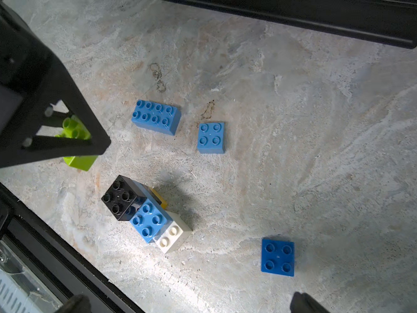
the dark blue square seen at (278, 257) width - 3cm
